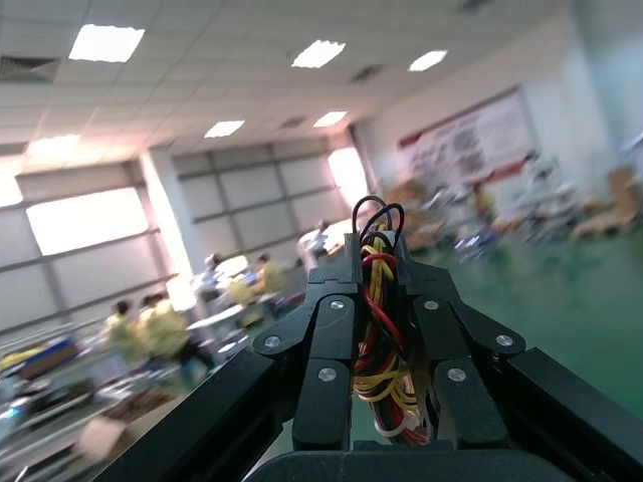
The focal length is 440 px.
**Question:** Estimate the distance from the camera to pixel column 607, row 19. I need it in m. Leave out the unit.
**Answer:** 6.03

**Question:** How far is pixel column 559, row 182 from me, looking through this camera? I need it in m. Leave out the unit.
**Answer:** 6.55

**Question:** Range to pixel column 473, row 160? I need it in m. Leave out the unit.
**Answer:** 7.35

